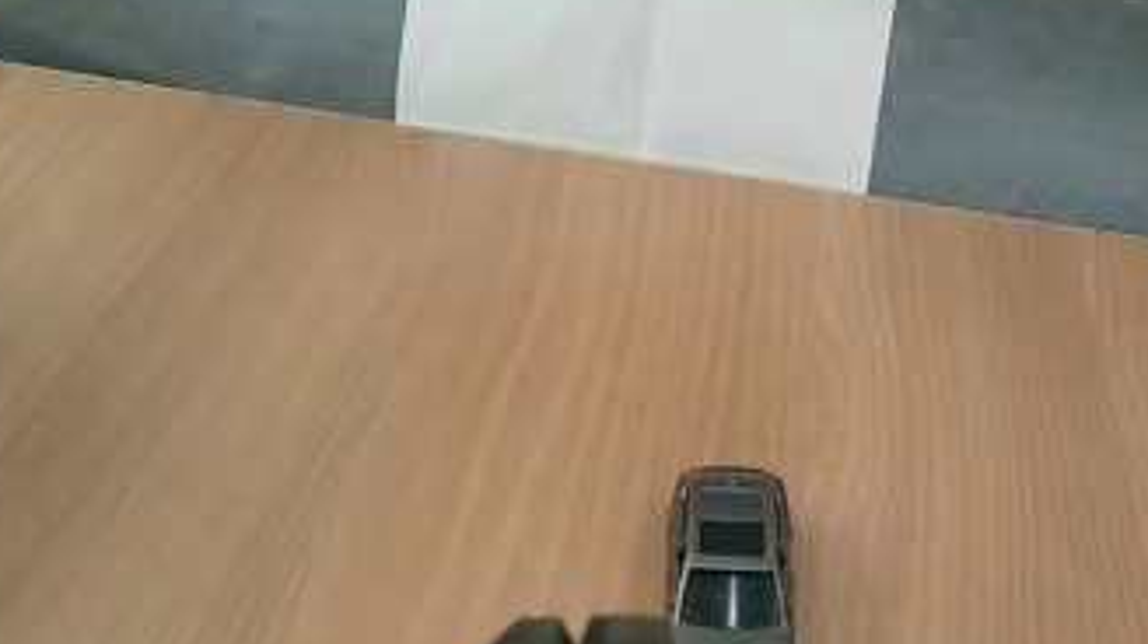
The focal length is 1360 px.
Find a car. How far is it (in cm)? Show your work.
Pixel: (726, 509)
Endpoints: (670, 603), (792, 600)
Apparent size = sqrt((792 - 670)**2 + (603 - 600)**2) = 122 px
True size ~ 2.4 cm
Distance = focal length * true size / apparent size = 1360 * 2.4 / 122 = 26.8 cm
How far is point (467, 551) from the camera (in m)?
0.298
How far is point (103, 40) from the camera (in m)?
0.443
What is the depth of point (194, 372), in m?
0.334
